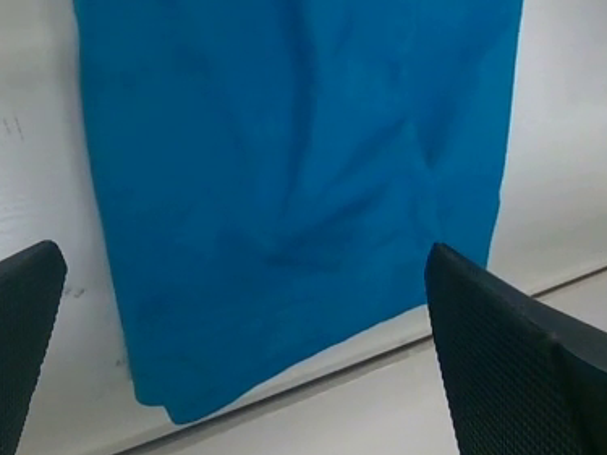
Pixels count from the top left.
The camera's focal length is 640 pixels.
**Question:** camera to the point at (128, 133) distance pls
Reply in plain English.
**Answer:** Somewhere near 21.5 cm.

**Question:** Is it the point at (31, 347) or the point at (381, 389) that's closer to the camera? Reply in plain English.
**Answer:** The point at (31, 347) is nearer.

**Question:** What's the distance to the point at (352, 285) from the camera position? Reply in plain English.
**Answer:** Close to 28.3 cm.

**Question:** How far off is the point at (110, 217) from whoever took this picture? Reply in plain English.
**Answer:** It's about 22.3 cm away.

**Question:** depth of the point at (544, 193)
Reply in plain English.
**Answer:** Close to 36.2 cm.

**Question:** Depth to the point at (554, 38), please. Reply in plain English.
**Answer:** Somewhere near 31.9 cm.

